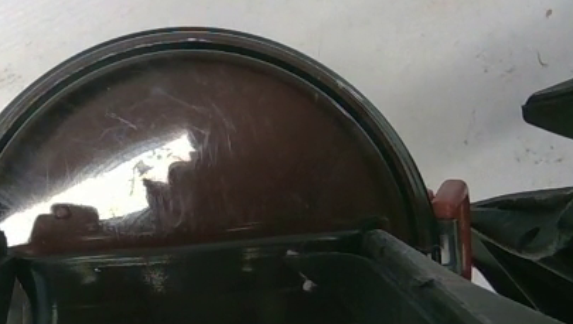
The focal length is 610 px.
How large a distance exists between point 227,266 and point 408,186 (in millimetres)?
69

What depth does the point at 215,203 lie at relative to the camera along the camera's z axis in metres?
0.17

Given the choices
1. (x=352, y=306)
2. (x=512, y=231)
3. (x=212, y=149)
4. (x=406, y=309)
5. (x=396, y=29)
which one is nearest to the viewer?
(x=406, y=309)

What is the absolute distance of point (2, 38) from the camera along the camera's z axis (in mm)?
338

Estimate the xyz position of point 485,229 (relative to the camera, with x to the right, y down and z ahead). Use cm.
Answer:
(6.5, 2.3, 21.4)

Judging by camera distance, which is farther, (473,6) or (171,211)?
(473,6)

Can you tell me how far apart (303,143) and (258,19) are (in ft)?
0.64

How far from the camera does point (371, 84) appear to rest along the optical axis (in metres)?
0.37

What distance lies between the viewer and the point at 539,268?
21.0 cm

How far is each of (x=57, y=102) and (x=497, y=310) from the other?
0.417 ft

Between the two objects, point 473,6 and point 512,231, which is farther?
point 473,6

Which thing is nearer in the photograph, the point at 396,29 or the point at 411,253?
the point at 411,253

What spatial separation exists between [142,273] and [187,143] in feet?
0.15

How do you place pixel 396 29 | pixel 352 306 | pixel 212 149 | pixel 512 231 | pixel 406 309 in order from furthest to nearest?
pixel 396 29 → pixel 512 231 → pixel 212 149 → pixel 352 306 → pixel 406 309

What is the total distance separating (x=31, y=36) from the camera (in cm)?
34.1

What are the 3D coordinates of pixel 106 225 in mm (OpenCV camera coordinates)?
(-50, 18, 164)

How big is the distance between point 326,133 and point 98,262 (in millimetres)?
78

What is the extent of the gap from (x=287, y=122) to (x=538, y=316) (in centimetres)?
9.9

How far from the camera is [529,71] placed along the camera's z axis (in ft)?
1.25

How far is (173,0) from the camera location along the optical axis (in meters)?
0.35

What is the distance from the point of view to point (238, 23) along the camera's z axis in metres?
0.36

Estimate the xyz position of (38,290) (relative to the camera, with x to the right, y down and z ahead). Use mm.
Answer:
(-58, 30, 137)

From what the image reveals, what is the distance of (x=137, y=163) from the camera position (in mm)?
169
